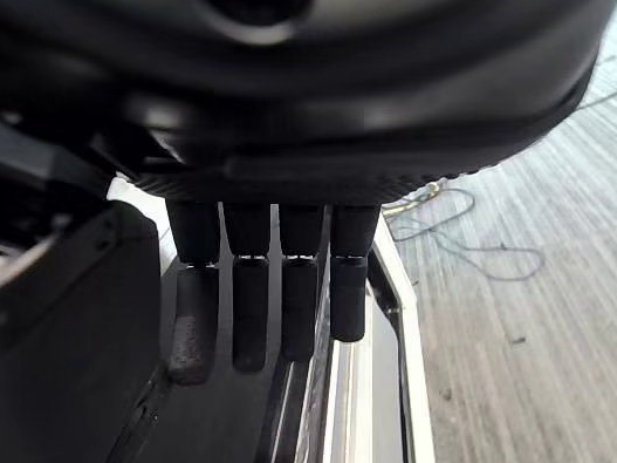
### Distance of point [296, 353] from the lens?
130 mm

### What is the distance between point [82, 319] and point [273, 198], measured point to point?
45 mm

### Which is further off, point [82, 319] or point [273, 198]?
Point [273, 198]

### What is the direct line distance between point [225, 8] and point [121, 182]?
139 mm

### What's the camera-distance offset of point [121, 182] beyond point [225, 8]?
116 mm

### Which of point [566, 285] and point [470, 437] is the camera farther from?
Point [566, 285]

